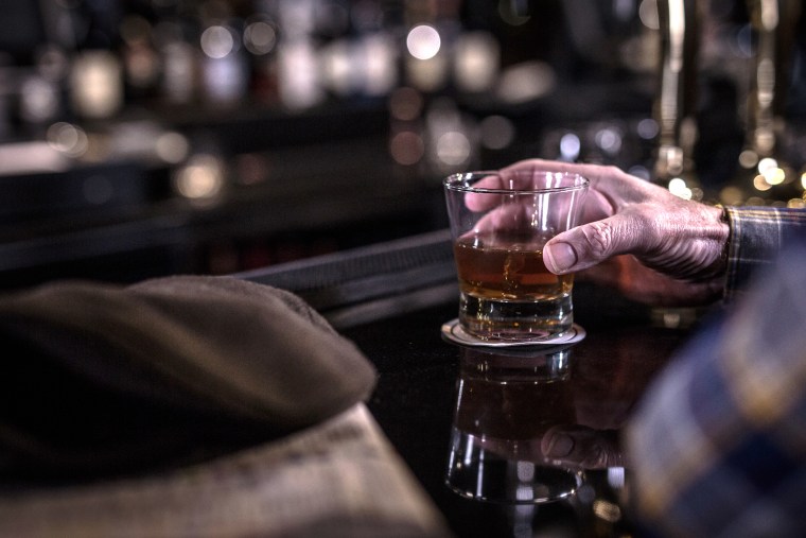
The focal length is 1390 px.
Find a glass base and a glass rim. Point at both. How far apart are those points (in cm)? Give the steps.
Glass base: pixel (515, 317), depth ≈ 85.9 cm
Glass rim: pixel (467, 176), depth ≈ 91.5 cm
Offset in the image plane ≈ 9.5 cm
Depth offset = 91.5 - 85.9 = 5.6 cm
Distance = sqrt(offset in the image plane^2 + depth offset^2) = sqrt(9.5^2 + 5.6^2) = 11.0 cm
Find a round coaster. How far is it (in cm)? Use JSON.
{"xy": [473, 341], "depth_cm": 86.5}
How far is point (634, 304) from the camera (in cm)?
97.7
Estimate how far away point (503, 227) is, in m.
0.870
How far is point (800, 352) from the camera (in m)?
0.578
